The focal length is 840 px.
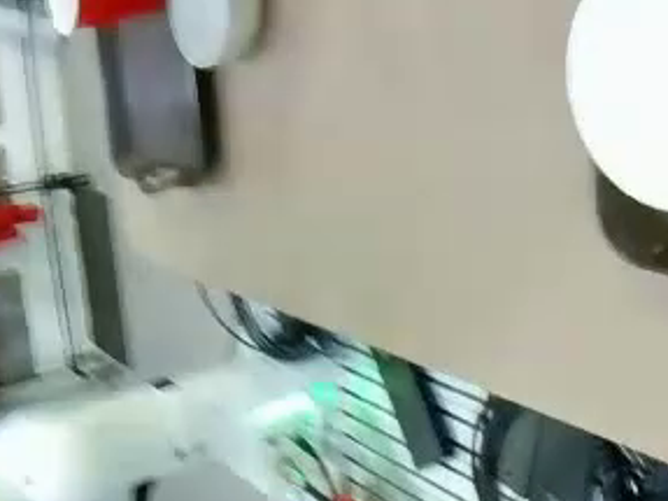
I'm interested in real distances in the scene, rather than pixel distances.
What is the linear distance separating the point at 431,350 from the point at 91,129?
3.618m

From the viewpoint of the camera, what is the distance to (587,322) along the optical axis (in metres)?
0.483

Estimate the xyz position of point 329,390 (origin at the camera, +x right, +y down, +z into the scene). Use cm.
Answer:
(-0.5, 17.0, 102.6)

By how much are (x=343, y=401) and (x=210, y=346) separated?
2217mm

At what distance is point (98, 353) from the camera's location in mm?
4374

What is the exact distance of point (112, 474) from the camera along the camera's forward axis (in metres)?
0.931

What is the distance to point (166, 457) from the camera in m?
0.975

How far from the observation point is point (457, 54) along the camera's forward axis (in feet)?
1.758

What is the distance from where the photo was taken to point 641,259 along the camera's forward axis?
1.353ft

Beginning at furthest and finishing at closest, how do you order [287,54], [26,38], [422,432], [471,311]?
[26,38] → [422,432] → [287,54] → [471,311]

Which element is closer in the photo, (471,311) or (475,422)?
(471,311)

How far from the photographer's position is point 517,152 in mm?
508

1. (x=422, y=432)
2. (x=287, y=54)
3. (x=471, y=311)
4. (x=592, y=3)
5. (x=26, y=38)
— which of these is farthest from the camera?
(x=26, y=38)

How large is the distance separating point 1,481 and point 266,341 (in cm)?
36.8

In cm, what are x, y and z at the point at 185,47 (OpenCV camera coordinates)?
(-13.6, -19.1, 76.9)

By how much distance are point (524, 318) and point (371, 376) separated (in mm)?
449

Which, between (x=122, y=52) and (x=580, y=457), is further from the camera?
(x=122, y=52)

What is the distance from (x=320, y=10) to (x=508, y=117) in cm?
21.4

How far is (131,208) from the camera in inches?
44.06

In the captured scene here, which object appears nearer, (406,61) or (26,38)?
(406,61)

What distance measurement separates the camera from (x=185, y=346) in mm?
3408

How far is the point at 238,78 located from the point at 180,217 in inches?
9.71

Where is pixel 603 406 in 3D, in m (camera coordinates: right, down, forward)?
(0.162, 0.089, 0.479)
